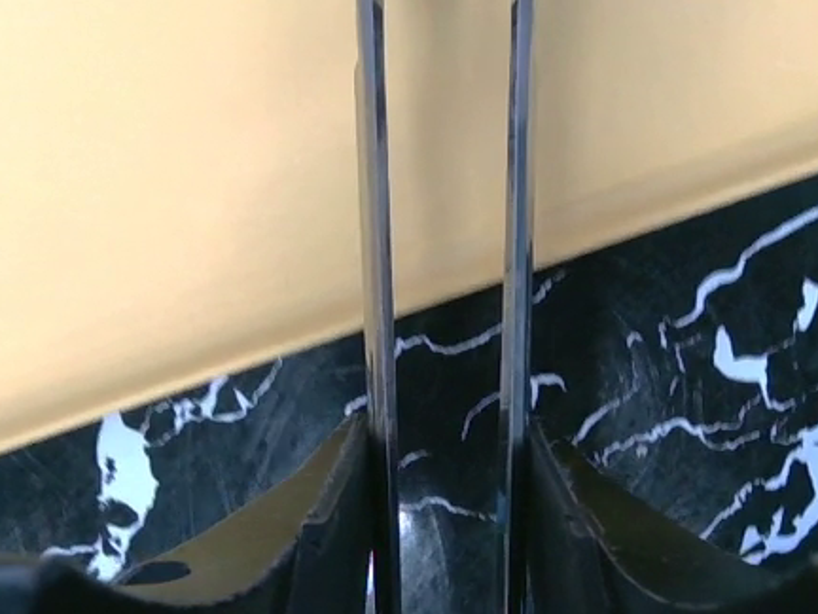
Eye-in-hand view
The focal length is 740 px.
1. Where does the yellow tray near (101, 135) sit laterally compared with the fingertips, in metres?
left by 0.081 m
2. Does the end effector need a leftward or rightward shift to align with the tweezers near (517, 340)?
right
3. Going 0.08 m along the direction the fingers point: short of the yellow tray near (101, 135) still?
no
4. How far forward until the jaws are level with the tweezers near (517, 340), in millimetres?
~31 mm
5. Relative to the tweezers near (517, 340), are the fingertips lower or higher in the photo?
lower
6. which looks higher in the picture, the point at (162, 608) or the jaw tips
the jaw tips
